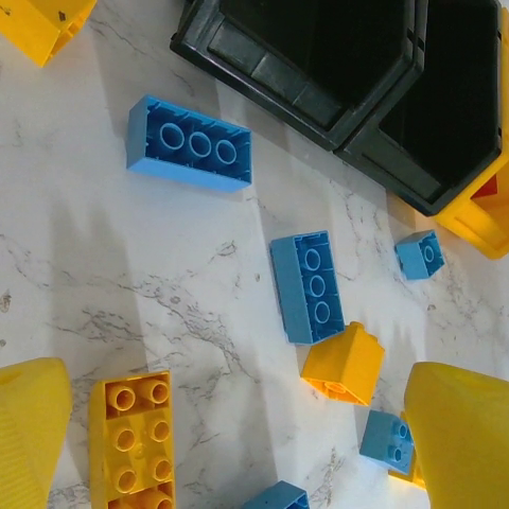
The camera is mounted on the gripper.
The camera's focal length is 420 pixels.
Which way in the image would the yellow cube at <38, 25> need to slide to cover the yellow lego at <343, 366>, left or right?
Right.
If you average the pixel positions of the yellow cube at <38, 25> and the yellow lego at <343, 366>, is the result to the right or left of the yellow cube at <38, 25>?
Right.
